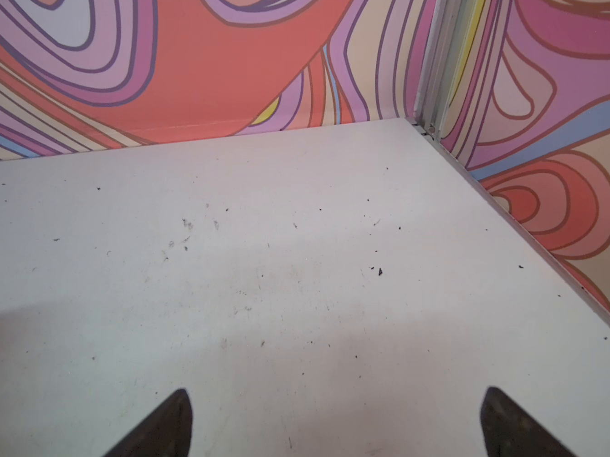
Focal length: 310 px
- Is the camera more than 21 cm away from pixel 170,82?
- Yes.
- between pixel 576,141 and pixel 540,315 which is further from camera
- Pixel 576,141.
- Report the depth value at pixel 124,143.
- Roughly 43.7 cm.
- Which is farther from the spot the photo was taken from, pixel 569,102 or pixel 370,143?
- Pixel 370,143.
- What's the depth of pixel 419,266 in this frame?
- Roughly 25.3 cm.
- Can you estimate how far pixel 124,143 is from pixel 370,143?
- Roughly 32.9 cm.
